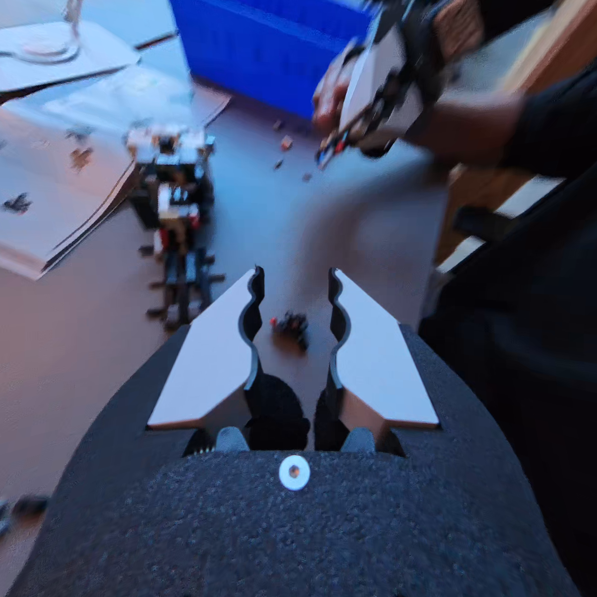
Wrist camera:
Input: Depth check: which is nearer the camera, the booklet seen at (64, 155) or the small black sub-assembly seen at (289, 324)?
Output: The small black sub-assembly
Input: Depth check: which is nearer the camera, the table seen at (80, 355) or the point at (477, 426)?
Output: The point at (477, 426)
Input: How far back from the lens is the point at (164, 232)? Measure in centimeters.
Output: About 24.2 centimeters
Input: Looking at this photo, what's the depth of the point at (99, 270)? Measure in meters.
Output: About 0.239 meters
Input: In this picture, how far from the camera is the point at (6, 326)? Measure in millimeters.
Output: About 204 millimeters
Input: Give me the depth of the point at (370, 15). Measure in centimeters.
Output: About 43.5 centimeters
